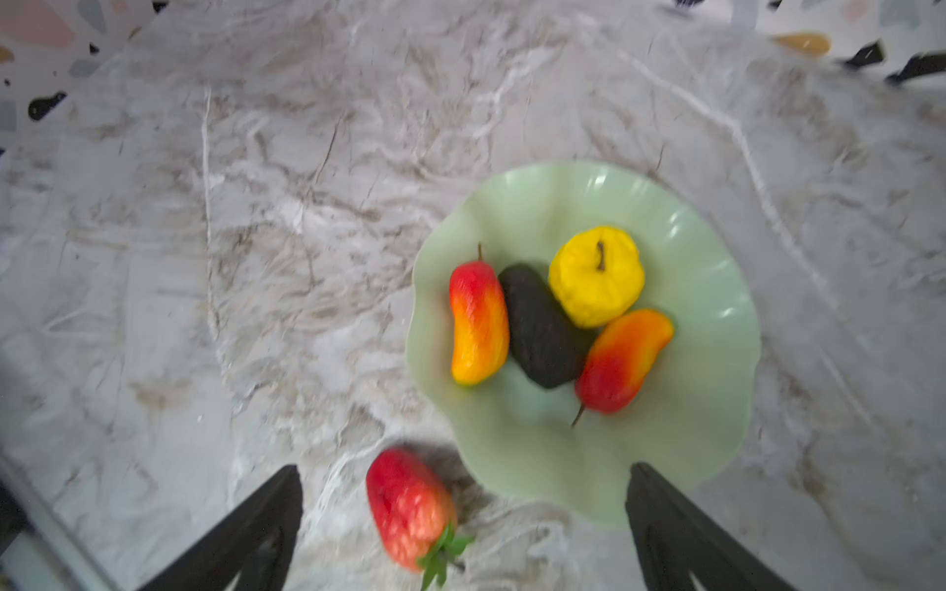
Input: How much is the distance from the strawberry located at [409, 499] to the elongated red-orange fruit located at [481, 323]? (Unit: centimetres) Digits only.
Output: 11.2
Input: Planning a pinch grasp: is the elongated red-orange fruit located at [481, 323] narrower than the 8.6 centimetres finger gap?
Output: yes
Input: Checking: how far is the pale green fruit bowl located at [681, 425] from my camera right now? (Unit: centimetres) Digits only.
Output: 20.8
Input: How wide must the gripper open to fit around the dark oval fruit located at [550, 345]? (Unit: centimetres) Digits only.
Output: 4.8
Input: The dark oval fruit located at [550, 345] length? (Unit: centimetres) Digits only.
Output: 7.3
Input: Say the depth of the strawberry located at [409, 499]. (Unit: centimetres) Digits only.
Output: 20.7
